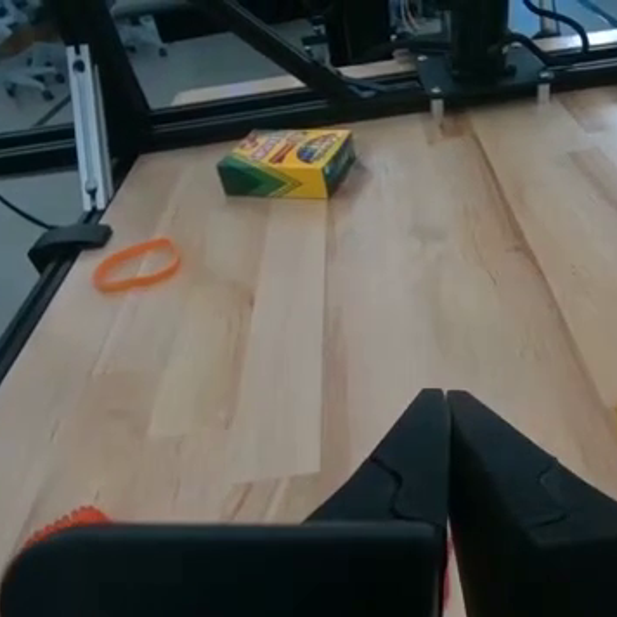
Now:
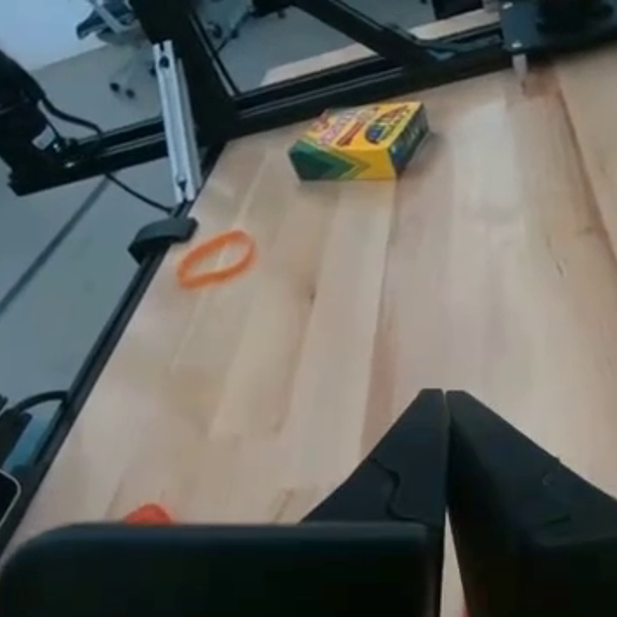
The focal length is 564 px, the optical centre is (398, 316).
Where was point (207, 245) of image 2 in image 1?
[126, 251]
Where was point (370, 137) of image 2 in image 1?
[302, 157]
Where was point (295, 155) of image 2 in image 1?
[224, 169]
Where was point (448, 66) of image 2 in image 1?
[370, 104]
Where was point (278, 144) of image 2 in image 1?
[196, 161]
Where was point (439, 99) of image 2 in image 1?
[361, 132]
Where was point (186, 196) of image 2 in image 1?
[95, 205]
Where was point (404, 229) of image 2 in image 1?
[341, 243]
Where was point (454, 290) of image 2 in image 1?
[398, 296]
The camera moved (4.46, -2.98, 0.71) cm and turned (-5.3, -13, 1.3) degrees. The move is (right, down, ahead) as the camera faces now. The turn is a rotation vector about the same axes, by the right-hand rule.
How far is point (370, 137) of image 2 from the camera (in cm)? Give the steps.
Same point in image 1: (302, 157)
Lens distortion: small
Corrected for the turn = (302, 157) rotated by (5.3, 13, -1.3) degrees = (426, 102)
Disparity in x = 426 − 370 = 56 px
Pixels from centre = 426 − 398 = 28 px
Depth = (focal length × move right − pixels from centre × move ahead) ÷ disparity = (564 × 4.46 − 28 × 0.71) ÷ 56 = (2515.44 − 19.88) ÷ 56 = 2495.56 ÷ 56 = 44.6 cm
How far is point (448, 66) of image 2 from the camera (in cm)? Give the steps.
Same point in image 1: (370, 104)
Lens distortion: small
Corrected for the turn = (370, 104) rotated by (5.3, 13, -1.3) degrees = (495, 38)
Disparity in x = 495 − 448 = 47 px
Pixels from centre = 495 − 398 = 97 px
Depth = (focal length × move right − pixels from centre × move ahead) ÷ disparity = (564 × 4.46 − 97 × 0.71) ÷ 47 = (2515.44 − 68.87) ÷ 47 = 2446.57 ÷ 47 = 52.1 cm
